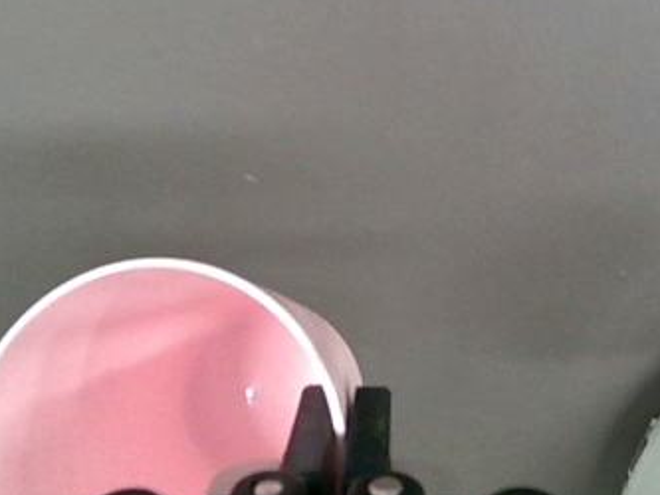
- camera to pixel column 559, row 42 longer than camera to pixel column 318, row 396? (yes/no)
- yes
- What depth would a depth sensor at the camera report for pixel column 401, row 286?
- ~36.3 centimeters
- Looking at this photo, would you say pixel column 512, row 169 is nearer to the camera than pixel column 306, row 456? (yes/no)
- no
- how far away is pixel column 530, row 179 from the camera in this shot
- ~34.3 centimeters
